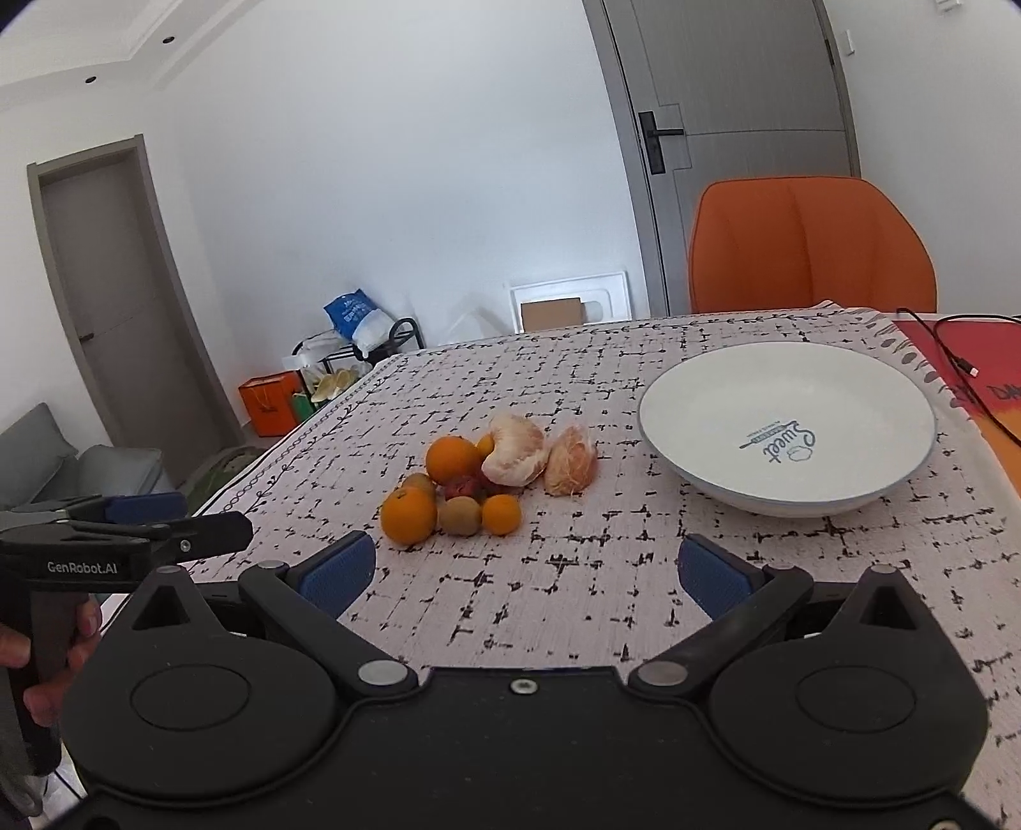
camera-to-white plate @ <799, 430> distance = 11.7 inches
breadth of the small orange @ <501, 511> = 1.0 inches
